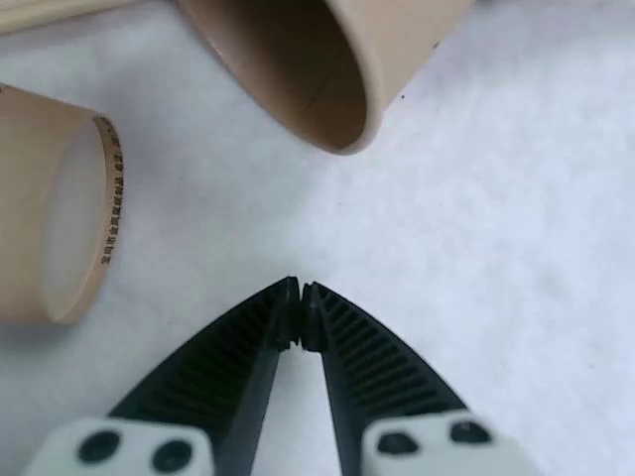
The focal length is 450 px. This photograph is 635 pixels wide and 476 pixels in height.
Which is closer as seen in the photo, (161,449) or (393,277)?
(161,449)

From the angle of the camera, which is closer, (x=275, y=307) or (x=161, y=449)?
(x=161, y=449)

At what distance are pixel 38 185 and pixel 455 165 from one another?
0.11 m

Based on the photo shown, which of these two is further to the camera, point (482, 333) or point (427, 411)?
point (482, 333)

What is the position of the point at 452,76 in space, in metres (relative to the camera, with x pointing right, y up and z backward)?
(0.042, 0.053, -0.147)

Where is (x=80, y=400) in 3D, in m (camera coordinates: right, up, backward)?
(-0.074, -0.049, -0.135)

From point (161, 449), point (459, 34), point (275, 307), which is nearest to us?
point (161, 449)

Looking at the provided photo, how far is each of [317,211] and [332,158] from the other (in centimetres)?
1.8

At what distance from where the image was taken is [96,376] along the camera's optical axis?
136 mm

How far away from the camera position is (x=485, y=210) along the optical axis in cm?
14.4

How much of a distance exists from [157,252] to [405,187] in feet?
0.27

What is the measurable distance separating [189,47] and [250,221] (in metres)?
0.06

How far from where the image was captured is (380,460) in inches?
2.81

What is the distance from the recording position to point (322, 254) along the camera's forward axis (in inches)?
5.55

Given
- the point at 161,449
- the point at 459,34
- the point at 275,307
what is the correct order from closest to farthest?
the point at 161,449, the point at 275,307, the point at 459,34

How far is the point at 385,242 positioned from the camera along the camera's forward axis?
14.2 cm

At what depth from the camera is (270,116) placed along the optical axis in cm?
14.4

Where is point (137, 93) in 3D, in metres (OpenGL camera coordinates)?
(-0.060, 0.046, -0.144)

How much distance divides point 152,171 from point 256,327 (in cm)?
6.5

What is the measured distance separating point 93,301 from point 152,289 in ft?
0.06

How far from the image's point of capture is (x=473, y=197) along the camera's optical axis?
0.472 ft

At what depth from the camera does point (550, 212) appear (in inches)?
5.67

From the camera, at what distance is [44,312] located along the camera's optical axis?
0.10 m
